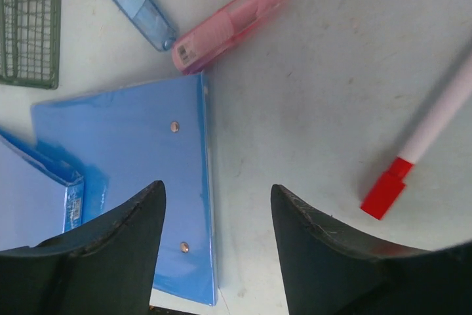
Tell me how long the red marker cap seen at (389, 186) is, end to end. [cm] 3.3 centimetres
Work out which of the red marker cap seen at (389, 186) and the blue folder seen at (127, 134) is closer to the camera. The red marker cap
